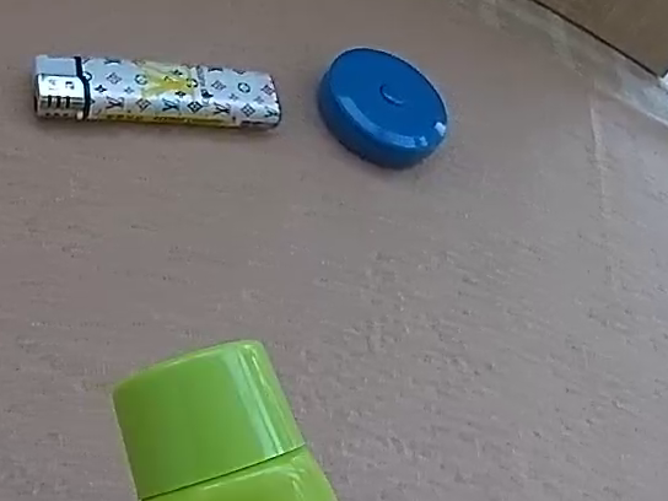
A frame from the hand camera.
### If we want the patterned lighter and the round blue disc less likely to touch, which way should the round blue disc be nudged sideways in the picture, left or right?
right

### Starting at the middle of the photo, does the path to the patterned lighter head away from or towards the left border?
towards

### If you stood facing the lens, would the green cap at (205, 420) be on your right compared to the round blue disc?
yes

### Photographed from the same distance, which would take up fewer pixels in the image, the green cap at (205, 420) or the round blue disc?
the green cap

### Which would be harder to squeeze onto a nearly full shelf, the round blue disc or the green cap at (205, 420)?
the round blue disc

